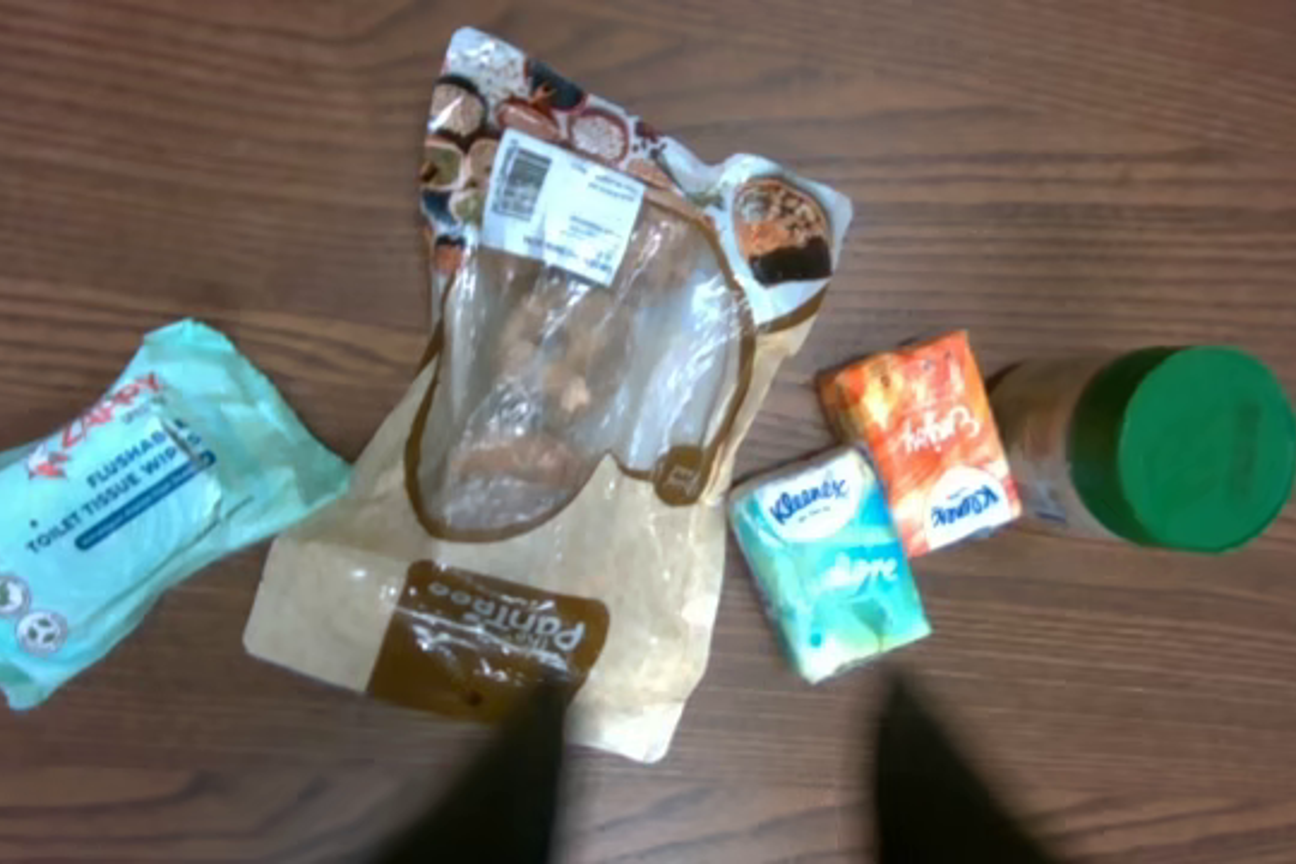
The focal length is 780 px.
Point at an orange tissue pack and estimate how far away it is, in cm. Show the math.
Position in the image: (934, 442)
Endpoints: (887, 352), (958, 538)
Apparent size = √((958 - 887)² + (538 - 352)²) = 199 px
Real size ≈ 7.4 cm
Distance = focal length · real size / apparent size = 780 · 7.4 / 199 = 29.0 cm
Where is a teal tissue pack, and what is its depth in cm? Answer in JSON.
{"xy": [826, 565], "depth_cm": 27.9}
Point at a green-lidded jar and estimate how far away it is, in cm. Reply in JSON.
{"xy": [1162, 450], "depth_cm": 23.8}
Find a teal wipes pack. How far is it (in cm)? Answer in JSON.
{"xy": [92, 502], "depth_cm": 23.5}
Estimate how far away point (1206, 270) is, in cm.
33.5
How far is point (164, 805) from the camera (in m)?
0.269
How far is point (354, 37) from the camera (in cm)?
27.4
